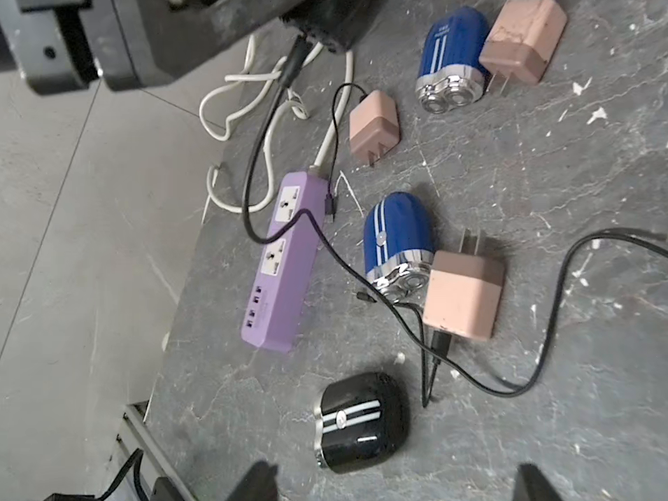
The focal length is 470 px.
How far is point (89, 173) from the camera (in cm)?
68.7
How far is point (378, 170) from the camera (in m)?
0.42
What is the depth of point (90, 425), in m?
0.69
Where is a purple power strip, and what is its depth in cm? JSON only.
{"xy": [271, 317], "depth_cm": 42.7}
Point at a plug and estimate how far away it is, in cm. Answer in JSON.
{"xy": [467, 276], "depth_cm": 28.3}
